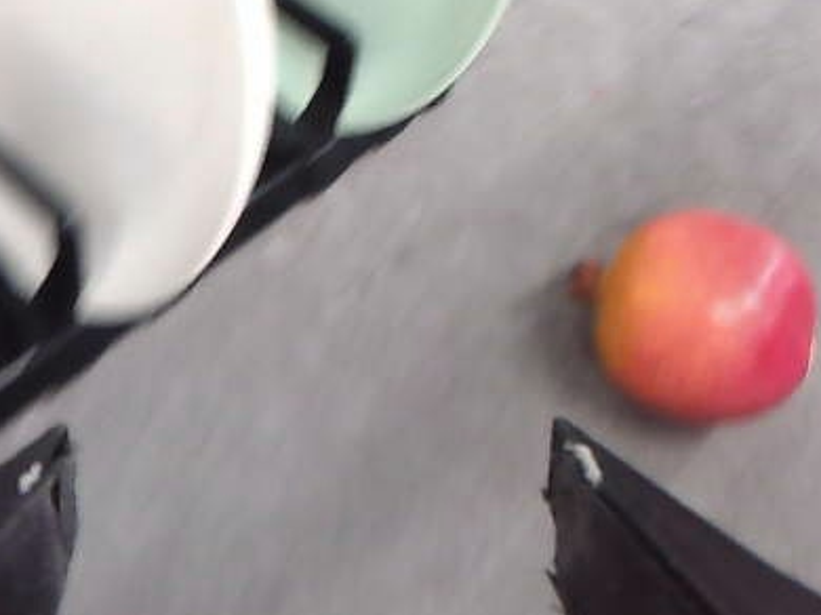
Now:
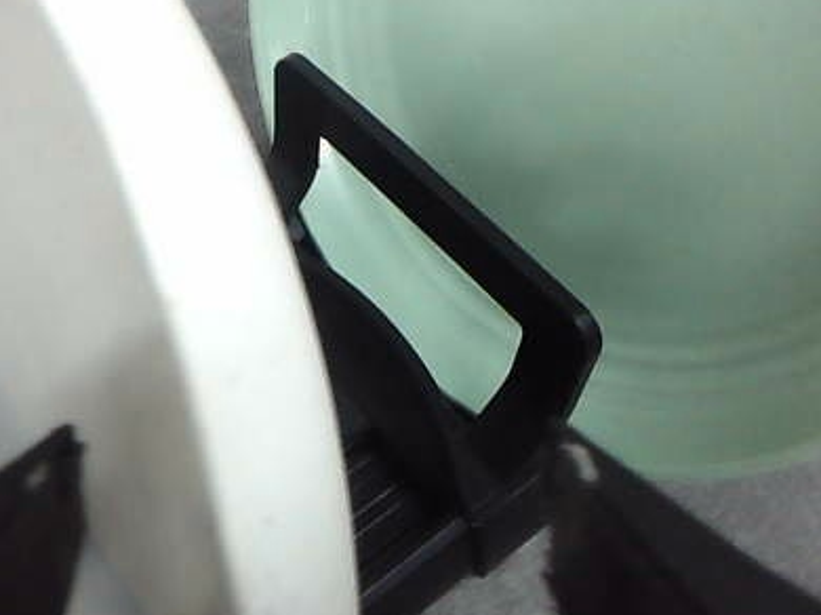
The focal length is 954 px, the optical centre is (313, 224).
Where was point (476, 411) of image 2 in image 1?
[297, 118]
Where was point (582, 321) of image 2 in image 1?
[344, 37]
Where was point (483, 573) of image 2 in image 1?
[309, 199]
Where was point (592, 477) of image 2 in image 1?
on the gripper
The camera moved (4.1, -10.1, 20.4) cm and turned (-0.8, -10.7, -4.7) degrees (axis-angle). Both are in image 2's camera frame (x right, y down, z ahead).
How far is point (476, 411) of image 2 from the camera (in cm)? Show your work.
Same point in image 1: (297, 118)
Lens distortion: small
Without the rotation = (297, 118) rotated by (0.8, 10.7, 4.7) degrees = (486, 109)
Disparity in y = 109 - 411 = -302 px
Pixels from centre = 109 - 224 = -115 px
Depth = (focal length · move down - pixels from centre · move ahead) / disparity = (954 · (-10.1) - (-115) · 20.4) / (-302) = (-9635.4 - (-2346)) / (-302) = -7289.4 / (-302) = 24.1 cm
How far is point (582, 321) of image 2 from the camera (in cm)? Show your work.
Same point in image 1: (344, 37)
Lens distortion: small
Without the rotation = (344, 37) rotated by (0.8, 10.7, 4.7) degrees = (542, 29)
Disparity in y = 29 - 321 = -292 px
Pixels from centre = 29 - 224 = -195 px
Depth = (focal length · move down - pixels from centre · move ahead) / disparity = (954 · (-10.1) - (-195) · 20.4) / (-292) = (-9635.4 - (-3978)) / (-292) = -5657.4 / (-292) = 19.4 cm
